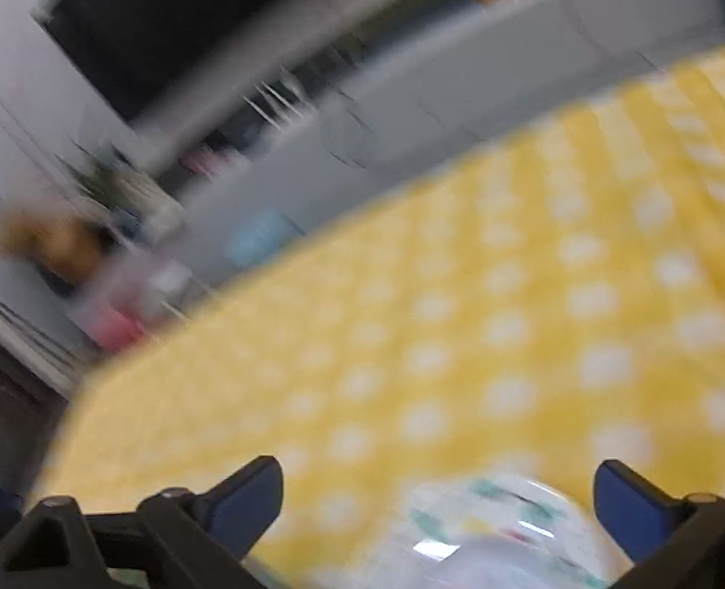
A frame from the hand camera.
### how far is it the surface at x=108, y=326 to the surface at x=552, y=586
Reply in plain English.
Measured in 3D, the distance from the surface at x=108, y=326 to the surface at x=552, y=586 is 7.9 ft.

### How far does the surface at x=161, y=262 lie from the point of view of this shot? Reply in plain English.
The z-distance from the camera to the surface at x=161, y=262 is 7.4 ft.

### How big is the depth gap between the surface at x=324, y=207 and the surface at x=552, y=586? Reply in plain English.
Behind the surface at x=552, y=586, at a greater camera distance, sits the surface at x=324, y=207, by 5.7 ft.

### For this image, determine the depth of the surface at x=108, y=326. Reply in plain English.
In this image, the depth of the surface at x=108, y=326 is roughly 7.4 ft.

### For this photo, is the surface at x=664, y=418 or the surface at x=371, y=137 closer to the camera? Reply in plain English.
In the comparison between the surface at x=664, y=418 and the surface at x=371, y=137, the closer to the camera is the surface at x=664, y=418.

### How far does the camera sit from the surface at x=94, y=84? Reply in plain English.
In this image, the depth of the surface at x=94, y=84 is roughly 6.3 ft.

### Quick check: how far is the surface at x=94, y=84 from the surface at x=324, y=207? Reply in plain English.
In the real scene, the surface at x=94, y=84 and the surface at x=324, y=207 are separated by 3.6 ft, point to point.

